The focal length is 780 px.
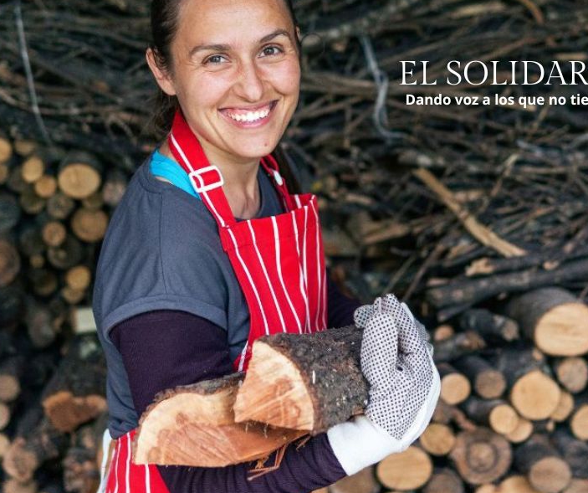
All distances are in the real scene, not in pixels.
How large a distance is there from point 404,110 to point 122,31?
43.2 inches

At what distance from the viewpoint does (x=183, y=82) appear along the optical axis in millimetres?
1588

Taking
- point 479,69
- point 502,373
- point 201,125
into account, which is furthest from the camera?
point 479,69

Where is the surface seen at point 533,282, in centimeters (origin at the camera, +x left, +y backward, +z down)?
(-85, -278, 13)

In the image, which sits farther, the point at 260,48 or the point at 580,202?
the point at 580,202

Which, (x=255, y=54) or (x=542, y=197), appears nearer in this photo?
(x=255, y=54)

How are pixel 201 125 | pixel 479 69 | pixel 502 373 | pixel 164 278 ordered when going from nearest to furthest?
pixel 164 278 → pixel 201 125 → pixel 502 373 → pixel 479 69

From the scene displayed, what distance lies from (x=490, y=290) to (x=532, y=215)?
33 centimetres

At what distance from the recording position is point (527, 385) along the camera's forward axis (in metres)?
2.55

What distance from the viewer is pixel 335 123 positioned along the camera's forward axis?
3057 millimetres

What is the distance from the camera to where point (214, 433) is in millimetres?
1299

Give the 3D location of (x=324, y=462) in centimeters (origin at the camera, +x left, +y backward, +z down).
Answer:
(-5, -137, 37)

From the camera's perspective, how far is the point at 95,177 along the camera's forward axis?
2.88 metres

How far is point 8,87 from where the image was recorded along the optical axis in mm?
2848

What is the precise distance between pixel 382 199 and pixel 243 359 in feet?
5.54

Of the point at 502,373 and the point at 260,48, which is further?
the point at 502,373

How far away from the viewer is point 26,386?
2946 mm

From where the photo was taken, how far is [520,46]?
3019 millimetres

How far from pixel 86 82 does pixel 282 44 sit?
146cm

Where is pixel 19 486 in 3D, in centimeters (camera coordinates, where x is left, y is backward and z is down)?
(94, -278, 83)

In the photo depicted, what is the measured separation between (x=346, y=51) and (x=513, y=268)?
1.06 metres

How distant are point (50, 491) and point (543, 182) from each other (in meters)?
2.14

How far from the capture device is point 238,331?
1545 mm
